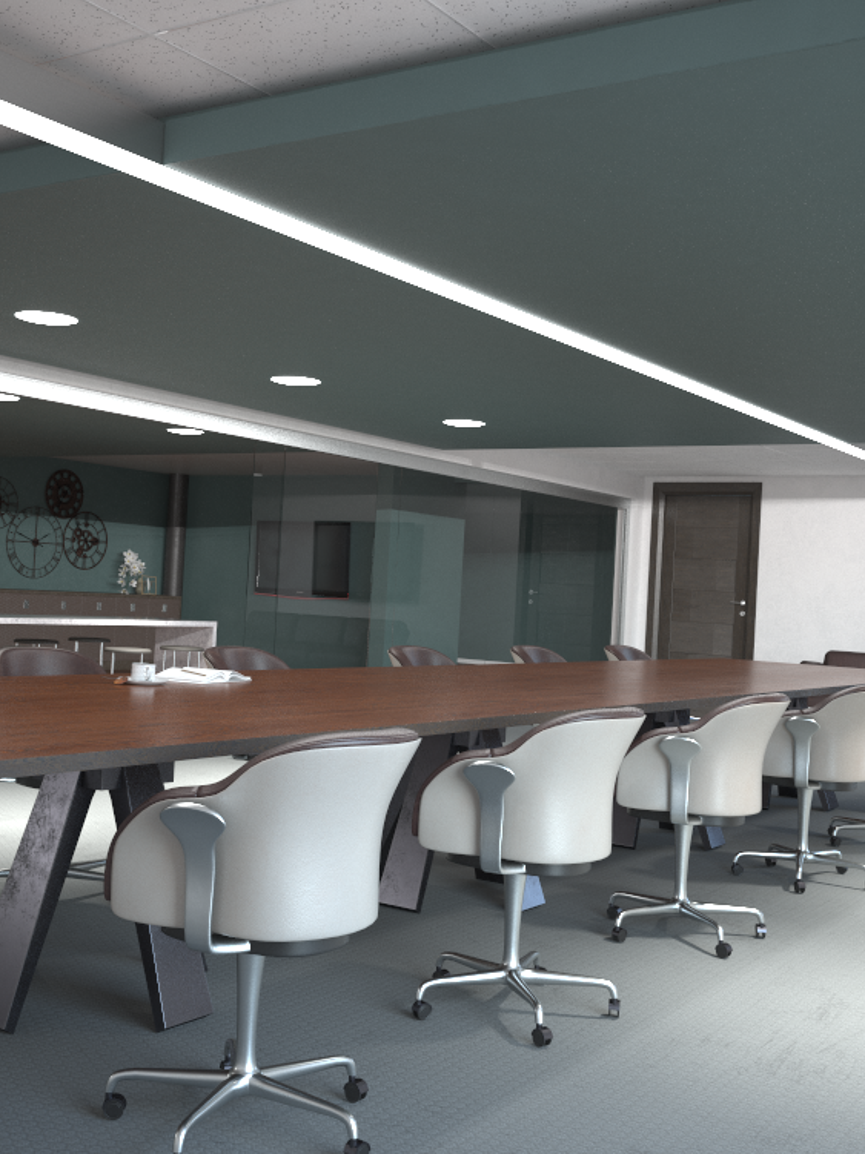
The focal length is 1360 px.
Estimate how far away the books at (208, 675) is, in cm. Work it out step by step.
Edges: (156, 674), (250, 677)
Real size ≈ 28.6 cm
Apparent size = √((250 - 156)² + (677 - 674)²) = 94 px
Depth = focal length × real size / apparent size = 1360 × 28.6 / 94 = 413.8 cm
